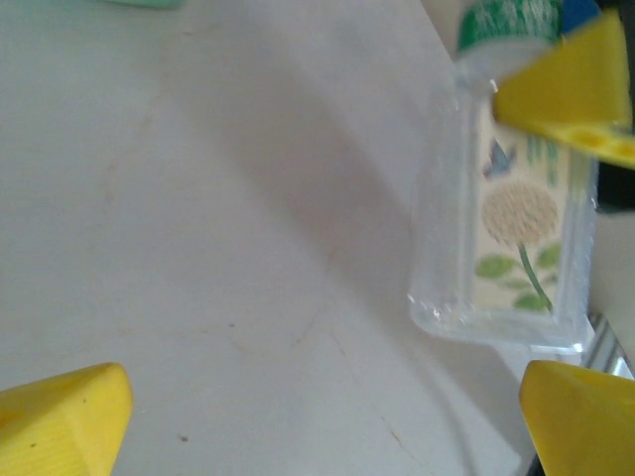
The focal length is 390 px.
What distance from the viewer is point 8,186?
0.200 m

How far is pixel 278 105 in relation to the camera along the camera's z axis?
1.116 feet

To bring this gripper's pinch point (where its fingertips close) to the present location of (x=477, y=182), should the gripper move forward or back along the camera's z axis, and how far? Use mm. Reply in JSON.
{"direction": "forward", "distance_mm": 45}

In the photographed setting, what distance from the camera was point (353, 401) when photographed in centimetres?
27.8

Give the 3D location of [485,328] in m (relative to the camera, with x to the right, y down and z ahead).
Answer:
(0.061, 0.034, 0.142)

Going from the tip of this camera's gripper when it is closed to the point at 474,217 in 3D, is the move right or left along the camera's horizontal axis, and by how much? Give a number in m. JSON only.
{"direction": "right", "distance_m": 0.054}

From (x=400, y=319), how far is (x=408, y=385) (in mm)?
53

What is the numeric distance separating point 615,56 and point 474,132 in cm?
4.4

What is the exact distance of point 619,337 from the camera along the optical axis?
60.6 cm

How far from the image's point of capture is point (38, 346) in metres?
0.185

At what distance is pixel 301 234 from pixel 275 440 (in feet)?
0.473

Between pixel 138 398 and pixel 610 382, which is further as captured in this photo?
pixel 138 398

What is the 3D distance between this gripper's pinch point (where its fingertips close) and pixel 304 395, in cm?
17.8

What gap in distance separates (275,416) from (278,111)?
0.241 metres

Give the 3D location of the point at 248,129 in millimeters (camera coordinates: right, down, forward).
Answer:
(-55, -86, 311)

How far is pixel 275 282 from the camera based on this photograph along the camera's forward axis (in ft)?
0.904

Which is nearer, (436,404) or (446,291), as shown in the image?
(446,291)

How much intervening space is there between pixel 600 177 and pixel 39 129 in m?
0.291

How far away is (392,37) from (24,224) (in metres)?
0.477

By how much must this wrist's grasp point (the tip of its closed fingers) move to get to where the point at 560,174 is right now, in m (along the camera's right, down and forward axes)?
(0.082, -0.057, 0.040)

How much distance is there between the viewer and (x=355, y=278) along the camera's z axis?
322mm

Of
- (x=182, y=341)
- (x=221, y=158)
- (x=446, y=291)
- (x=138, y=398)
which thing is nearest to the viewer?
(x=446, y=291)

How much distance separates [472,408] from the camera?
1.146ft

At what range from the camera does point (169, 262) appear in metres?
0.236

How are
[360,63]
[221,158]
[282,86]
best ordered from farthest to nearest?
[360,63], [282,86], [221,158]

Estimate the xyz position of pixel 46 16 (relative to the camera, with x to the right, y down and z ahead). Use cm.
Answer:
(-17.1, -13.9, 24.4)

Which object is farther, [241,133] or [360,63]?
[360,63]
